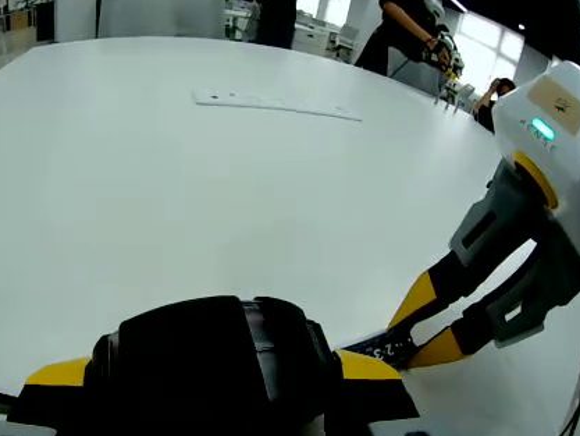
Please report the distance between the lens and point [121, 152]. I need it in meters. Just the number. 0.25
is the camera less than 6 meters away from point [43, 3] Yes
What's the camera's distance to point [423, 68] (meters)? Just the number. 1.31
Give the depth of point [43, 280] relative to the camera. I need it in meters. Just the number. 0.13
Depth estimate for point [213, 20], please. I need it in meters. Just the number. 0.87
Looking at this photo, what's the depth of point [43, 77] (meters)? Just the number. 0.36
